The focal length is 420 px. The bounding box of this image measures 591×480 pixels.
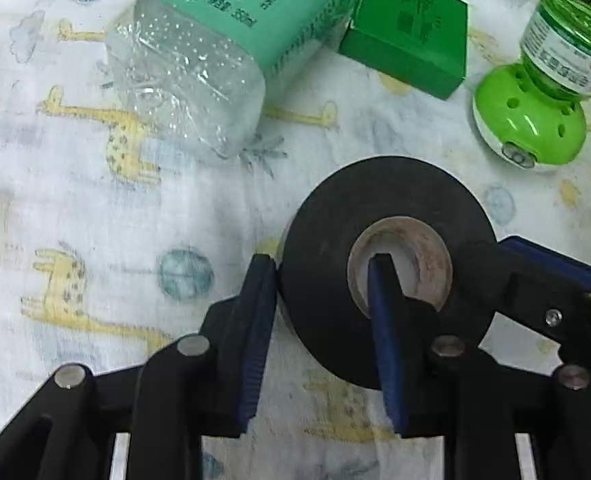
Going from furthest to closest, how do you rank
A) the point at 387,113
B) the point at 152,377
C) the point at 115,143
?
the point at 387,113 → the point at 115,143 → the point at 152,377

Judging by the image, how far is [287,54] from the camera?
0.397 feet

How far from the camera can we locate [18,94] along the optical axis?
13.8 centimetres

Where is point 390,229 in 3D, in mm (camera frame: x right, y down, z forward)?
(28, -3, 124)

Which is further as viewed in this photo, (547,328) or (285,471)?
(285,471)

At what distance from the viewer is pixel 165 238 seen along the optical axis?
0.141m

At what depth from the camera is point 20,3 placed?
0.146m

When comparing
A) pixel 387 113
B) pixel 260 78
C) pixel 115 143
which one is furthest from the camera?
pixel 387 113

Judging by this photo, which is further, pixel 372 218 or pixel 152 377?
pixel 372 218

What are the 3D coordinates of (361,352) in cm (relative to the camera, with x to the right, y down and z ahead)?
(1.9, 3.4, 11.9)

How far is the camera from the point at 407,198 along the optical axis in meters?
0.128

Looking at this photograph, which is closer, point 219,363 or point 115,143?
point 219,363

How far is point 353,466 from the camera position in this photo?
134mm

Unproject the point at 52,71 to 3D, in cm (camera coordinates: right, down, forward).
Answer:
(-10.5, -6.6, 14.4)

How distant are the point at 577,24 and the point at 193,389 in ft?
0.567

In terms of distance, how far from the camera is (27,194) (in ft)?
0.431

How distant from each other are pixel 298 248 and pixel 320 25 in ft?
0.257

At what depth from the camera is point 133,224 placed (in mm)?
139

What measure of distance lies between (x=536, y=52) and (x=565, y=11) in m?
0.022

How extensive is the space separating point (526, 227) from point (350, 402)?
0.385 ft

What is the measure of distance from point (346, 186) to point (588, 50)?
0.347 ft

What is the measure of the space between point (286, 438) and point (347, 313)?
53 mm

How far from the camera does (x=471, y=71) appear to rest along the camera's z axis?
19.6cm
